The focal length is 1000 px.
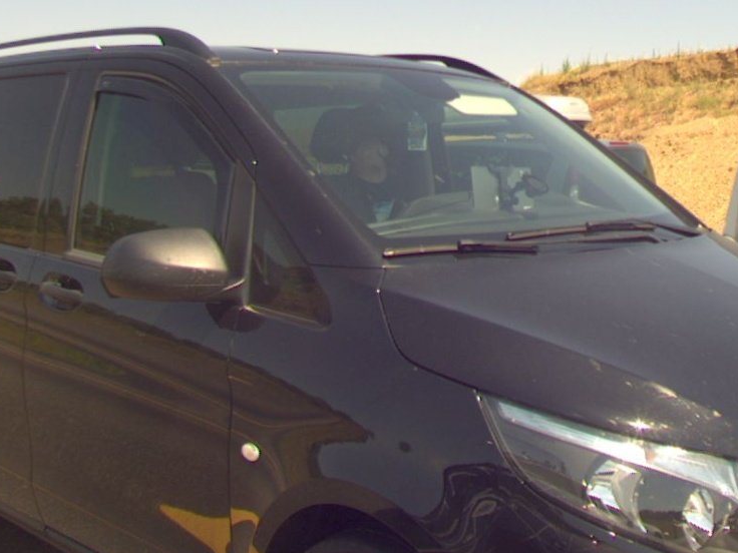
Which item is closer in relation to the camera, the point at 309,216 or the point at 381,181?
the point at 309,216

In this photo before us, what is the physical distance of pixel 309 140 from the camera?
15.3 ft

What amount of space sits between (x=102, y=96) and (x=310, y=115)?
38.0 inches

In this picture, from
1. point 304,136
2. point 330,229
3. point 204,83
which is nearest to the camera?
point 330,229

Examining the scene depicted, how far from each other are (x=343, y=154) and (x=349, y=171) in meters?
0.08

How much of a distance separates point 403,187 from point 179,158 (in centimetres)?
116

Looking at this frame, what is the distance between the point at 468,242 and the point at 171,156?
5.89ft

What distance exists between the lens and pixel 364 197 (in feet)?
14.1

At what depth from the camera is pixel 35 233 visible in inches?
180

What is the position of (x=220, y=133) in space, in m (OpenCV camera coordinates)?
(-0.76, -0.72, 5.22)

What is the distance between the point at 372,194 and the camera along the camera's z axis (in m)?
4.52

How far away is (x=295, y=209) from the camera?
3685 mm

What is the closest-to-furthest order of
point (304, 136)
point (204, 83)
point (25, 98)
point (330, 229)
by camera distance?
point (330, 229) → point (25, 98) → point (204, 83) → point (304, 136)

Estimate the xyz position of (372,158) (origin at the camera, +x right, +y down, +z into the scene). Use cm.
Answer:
(2, -51, 448)

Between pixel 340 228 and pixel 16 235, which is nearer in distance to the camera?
pixel 340 228

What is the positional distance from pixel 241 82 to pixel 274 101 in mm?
344

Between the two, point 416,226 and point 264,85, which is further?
point 264,85

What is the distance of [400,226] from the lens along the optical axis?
3911 mm

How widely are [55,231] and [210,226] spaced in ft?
2.21

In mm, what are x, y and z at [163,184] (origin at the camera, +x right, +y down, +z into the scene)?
(-958, -429, 4856)

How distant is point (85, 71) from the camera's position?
169 inches

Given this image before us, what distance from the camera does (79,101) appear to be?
4.11 metres

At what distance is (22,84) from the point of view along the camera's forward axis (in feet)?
13.0
